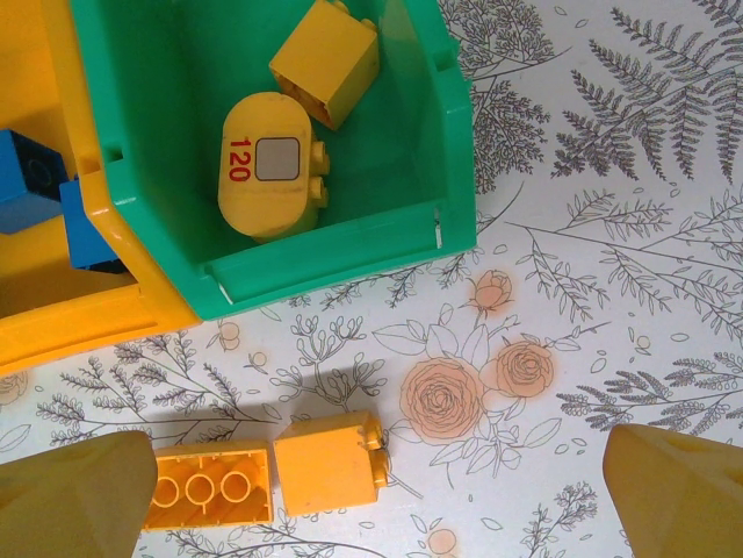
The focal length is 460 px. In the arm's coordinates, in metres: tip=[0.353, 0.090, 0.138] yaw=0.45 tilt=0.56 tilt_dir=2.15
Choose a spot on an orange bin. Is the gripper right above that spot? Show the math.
Orange bin: at (60, 310)
Spot straight below the gripper: (400, 384)
Offset right in the picture ~ -0.135 m
Offset up in the picture ~ 0.036 m
Picture right, in the arm's axes = (cos(yaw), sin(yaw)) = (cos(0.45), sin(0.45)) = (0.900, 0.435)
Picture up, in the arm's axes = (-sin(yaw), cos(yaw)) = (-0.435, 0.900)
Move = offset right * picture right + offset up * picture up = -0.135 * (0.900, 0.435) + 0.036 * (-0.435, 0.900) = (-0.137, -0.026) m
Target = tip + move = (0.353, 0.090) + (-0.137, -0.026) = (0.216, 0.064) m
Distance to move = sqrt((-0.137)**2 + (-0.026)**2) = 0.139 m
Lined up (within 0.02 m)? 0.139 >= 0.02, so no
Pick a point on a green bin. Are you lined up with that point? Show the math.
Green bin: at (168, 63)
Spot straight below the gripper: (400, 384)
Offset right in the picture ~ -0.101 m
Offset up in the picture ~ 0.149 m
Picture right, in the arm's axes = (cos(yaw), sin(yaw)) = (cos(0.45), sin(0.45)) = (0.900, 0.435)
Picture up, in the arm's axes = (-sin(yaw), cos(yaw)) = (-0.435, 0.900)
Move = offset right * picture right + offset up * picture up = -0.101 * (0.900, 0.435) + 0.149 * (-0.435, 0.900) = (-0.156, 0.090) m
Target = tip + move = (0.353, 0.090) + (-0.156, 0.090) = (0.197, 0.180) m
Distance to move = sqrt((-0.156)**2 + 0.090**2) = 0.180 m
Lined up (within 0.02 m)? 0.180 >= 0.02, so no
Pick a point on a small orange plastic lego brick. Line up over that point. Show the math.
Small orange plastic lego brick: at (331, 458)
Spot straight below the gripper: (400, 384)
Offset right in the picture ~ -0.028 m
Offset up in the picture ~ -0.025 m
Picture right, in the arm's axes = (cos(yaw), sin(yaw)) = (cos(0.45), sin(0.45)) = (0.900, 0.435)
Picture up, in the arm's axes = (-sin(yaw), cos(yaw)) = (-0.435, 0.900)
Move = offset right * picture right + offset up * picture up = -0.028 * (0.900, 0.435) + (-0.025) * (-0.435, 0.900) = (-0.014, -0.035) m
Target = tip + move = (0.353, 0.090) + (-0.014, -0.035) = (0.339, 0.055) m
Distance to move = sqrt((-0.014)**2 + (-0.035)**2) = 0.038 m
Lined up before the move (within 0.02 m)? 0.038 >= 0.02, so no
